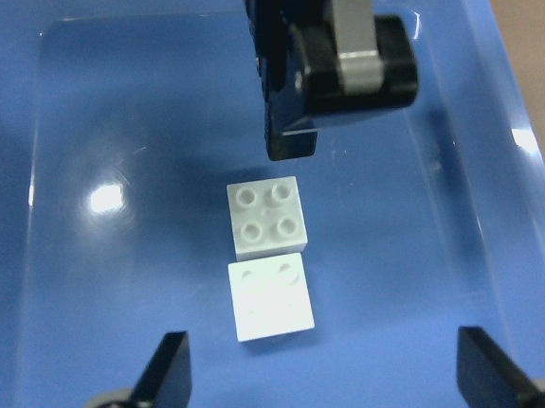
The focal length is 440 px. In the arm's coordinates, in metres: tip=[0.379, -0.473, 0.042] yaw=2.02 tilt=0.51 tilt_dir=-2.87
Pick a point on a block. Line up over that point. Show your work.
Block: at (270, 296)
Spot straight below the gripper: (306, 344)
Error right in the image ≈ -0.017 m
Error up in the image ≈ 0.018 m
Image right, in the arm's axes = (cos(yaw), sin(yaw)) = (cos(2.02), sin(2.02)) = (-0.434, 0.901)
Image up, in the arm's axes = (-sin(yaw), cos(yaw)) = (-0.901, -0.434)
Move = error right * image right + error up * image up = -0.017 * (-0.434, 0.901) + 0.018 * (-0.901, -0.434) = (-0.009, -0.023) m
Goal = tip + move = (0.379, -0.473) + (-0.009, -0.023) = (0.370, -0.496) m
Length of the move = sqrt((-0.009)^2 + (-0.023)^2) = 0.025 m
Already lined up (within 0.02 m)? 0.025 >= 0.02, so no
